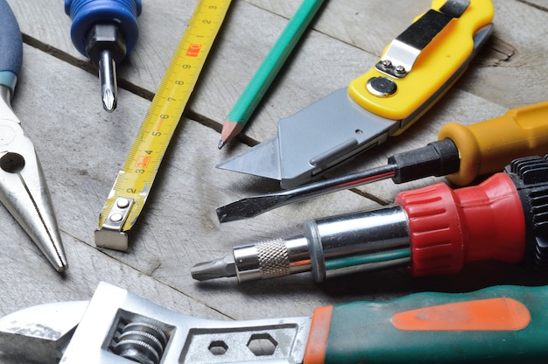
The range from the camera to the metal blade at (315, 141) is 17.7 inches.
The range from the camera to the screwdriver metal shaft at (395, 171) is 17.0 inches.
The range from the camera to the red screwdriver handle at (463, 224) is 15.9 inches.
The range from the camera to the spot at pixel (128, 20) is 18.9 inches.
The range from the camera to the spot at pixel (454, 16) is 19.1 inches.
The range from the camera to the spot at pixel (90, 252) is 17.0 inches.
